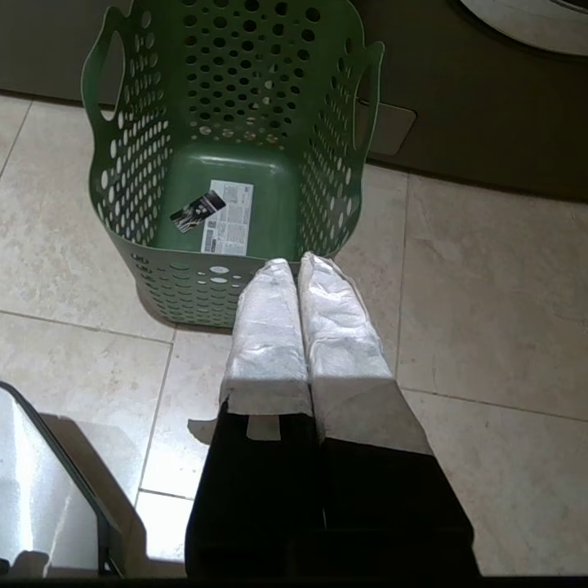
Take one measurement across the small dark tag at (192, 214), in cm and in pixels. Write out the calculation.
True size ≈ 9.4 cm
Edges: (174, 226), (221, 197)
Size in pixels = √((221 - 174)² + (226 - 197)²) = 55 px
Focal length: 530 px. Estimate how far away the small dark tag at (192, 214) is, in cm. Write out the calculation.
Depth = focal length × true size / size in pixels = 530 × 9.4 / 55 = 90.6 cm
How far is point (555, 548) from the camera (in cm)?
73.4
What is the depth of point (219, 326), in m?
0.773
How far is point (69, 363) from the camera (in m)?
0.765
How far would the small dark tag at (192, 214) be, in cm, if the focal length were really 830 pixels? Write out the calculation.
Depth = focal length × true size / size in pixels = 830 × 9.4 / 55 = 141.9 cm
